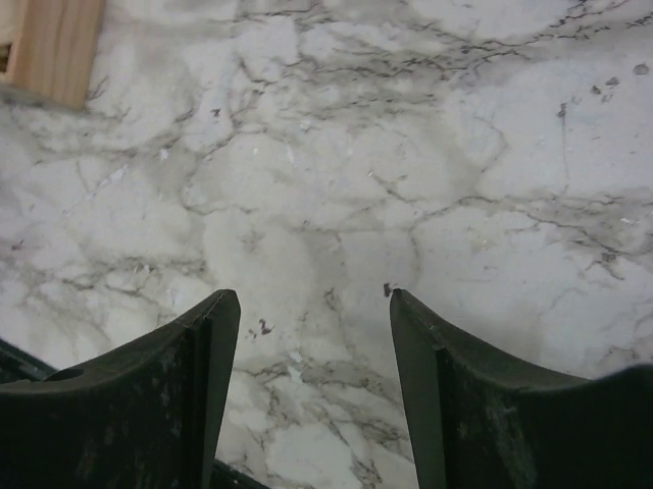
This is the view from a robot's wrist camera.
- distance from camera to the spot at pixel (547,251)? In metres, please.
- It's about 0.193 m away.
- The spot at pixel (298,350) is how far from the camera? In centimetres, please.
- Looks like 23.4 cm.
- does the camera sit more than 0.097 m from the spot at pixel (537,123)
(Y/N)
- Y
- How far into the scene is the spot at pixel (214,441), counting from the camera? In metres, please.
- Somewhere near 0.113 m.
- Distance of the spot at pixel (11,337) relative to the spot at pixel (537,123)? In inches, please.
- Around 15.5 in, point to point.
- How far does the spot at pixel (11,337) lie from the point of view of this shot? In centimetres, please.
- It's 31.2 cm away.
